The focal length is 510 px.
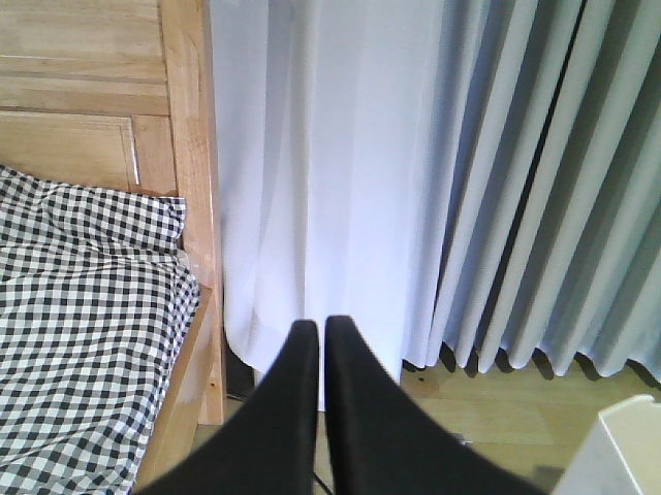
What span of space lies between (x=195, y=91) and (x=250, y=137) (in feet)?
0.614

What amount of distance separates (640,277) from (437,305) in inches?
19.46

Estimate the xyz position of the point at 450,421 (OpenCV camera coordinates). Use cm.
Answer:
(32.7, 48.1, 127.9)

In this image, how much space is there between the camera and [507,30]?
3.161 feet

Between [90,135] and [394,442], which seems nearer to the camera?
[394,442]

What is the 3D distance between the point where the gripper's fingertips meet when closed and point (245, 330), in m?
1.012

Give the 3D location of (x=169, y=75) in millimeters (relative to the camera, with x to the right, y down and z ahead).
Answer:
(-238, -244, 823)

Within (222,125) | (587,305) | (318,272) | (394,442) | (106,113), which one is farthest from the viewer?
(587,305)

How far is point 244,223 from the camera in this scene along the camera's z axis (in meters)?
1.055

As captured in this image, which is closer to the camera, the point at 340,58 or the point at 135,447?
the point at 135,447

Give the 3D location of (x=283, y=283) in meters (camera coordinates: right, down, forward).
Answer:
(-0.074, 0.117, 1.076)

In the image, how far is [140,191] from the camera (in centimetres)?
93.7

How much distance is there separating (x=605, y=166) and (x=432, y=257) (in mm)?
415

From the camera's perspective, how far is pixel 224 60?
36.70 inches

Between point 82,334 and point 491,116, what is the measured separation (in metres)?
0.845

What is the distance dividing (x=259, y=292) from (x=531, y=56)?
73.1 cm

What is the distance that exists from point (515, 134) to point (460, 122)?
0.148 m

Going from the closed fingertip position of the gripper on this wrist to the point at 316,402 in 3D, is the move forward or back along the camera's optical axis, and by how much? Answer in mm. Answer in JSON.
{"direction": "back", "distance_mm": 35}

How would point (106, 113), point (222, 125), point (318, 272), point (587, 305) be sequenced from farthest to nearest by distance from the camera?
point (587, 305) → point (318, 272) → point (222, 125) → point (106, 113)

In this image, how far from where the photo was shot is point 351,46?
0.900 meters

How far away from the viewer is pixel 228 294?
1.091 meters

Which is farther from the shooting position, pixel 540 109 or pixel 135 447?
pixel 540 109

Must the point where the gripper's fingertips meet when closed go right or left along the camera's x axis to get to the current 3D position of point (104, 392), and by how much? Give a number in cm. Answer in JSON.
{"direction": "left", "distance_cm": 26.1}

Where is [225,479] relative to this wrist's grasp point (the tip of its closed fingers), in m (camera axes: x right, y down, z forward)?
(-0.011, 0.000, -0.060)

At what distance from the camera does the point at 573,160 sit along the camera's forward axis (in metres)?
1.141

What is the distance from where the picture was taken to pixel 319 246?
40.50 inches

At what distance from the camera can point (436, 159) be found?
3.578 ft
